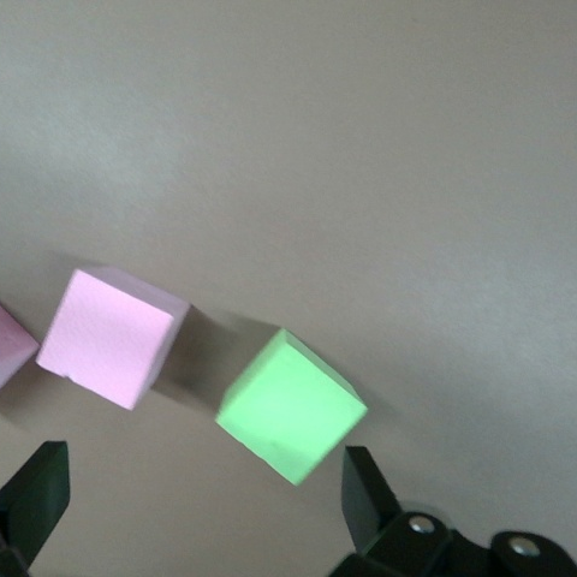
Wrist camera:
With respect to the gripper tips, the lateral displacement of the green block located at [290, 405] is 40 mm to the right.
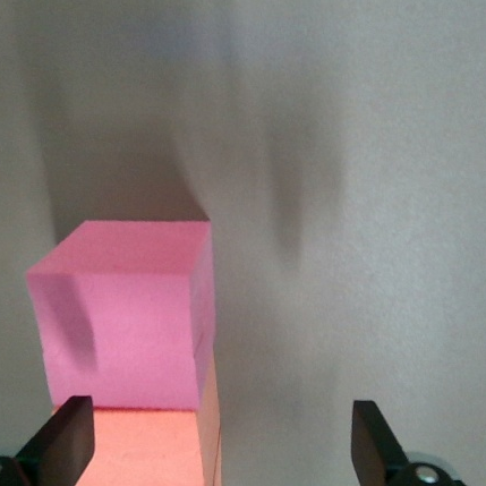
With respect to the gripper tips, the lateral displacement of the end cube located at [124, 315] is 35 mm to the left.
